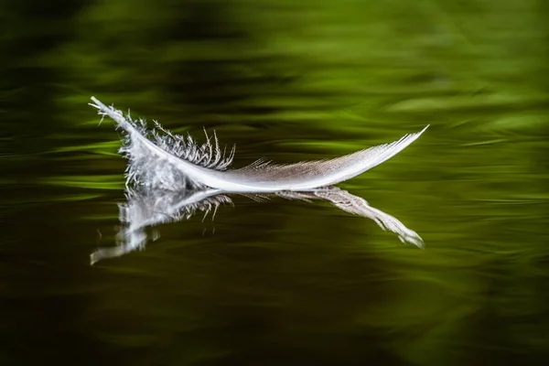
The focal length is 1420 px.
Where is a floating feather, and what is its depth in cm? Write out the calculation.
Location: (213, 163)
Edge pixels: (123, 152), (416, 138)
Span in the image = sqrt((416 - 123)^2 + (152 - 138)^2) = 293 px
Actual span: about 6.6 cm
Depth = focal length * actual span / span in the image = 1420 * 6.6 / 293 = 32.0 cm
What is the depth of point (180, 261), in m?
0.264
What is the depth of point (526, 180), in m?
0.320
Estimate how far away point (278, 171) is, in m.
0.322
